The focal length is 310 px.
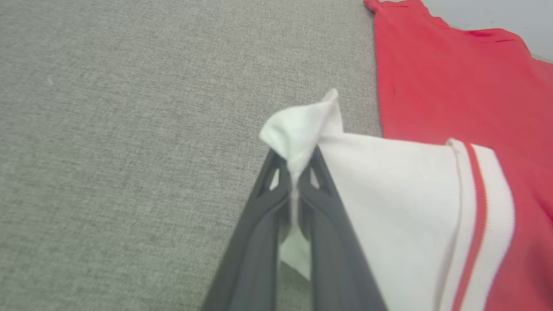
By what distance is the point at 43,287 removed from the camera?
0.123 m

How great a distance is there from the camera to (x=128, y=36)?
20.6cm

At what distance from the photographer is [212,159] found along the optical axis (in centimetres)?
16.2

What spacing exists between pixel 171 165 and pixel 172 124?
0.084 feet

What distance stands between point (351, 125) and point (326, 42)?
0.307 ft

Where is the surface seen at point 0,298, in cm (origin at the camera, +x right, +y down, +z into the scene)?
(-9.9, 5.1, 11.8)

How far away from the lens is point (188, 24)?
225 mm

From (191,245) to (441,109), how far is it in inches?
7.59

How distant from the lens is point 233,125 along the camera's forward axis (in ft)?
0.579

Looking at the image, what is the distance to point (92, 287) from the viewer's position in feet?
0.411

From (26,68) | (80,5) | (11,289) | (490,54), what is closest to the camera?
(11,289)

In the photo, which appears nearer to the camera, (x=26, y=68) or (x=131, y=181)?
(x=131, y=181)

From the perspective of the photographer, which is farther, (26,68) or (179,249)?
(26,68)

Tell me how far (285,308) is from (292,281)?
1.1cm

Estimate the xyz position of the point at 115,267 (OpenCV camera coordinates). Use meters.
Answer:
(-0.063, 0.044, 0.130)

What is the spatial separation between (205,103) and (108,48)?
0.242ft

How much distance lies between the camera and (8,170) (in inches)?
5.58

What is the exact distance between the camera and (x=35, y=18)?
202mm

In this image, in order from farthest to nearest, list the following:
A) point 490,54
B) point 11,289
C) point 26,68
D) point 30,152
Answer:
point 490,54
point 26,68
point 30,152
point 11,289

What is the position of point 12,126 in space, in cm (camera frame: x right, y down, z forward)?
(-12.5, -1.4, 15.4)

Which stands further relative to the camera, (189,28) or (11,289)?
(189,28)

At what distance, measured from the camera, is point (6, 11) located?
20.2cm

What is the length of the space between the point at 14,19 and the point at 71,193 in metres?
0.142
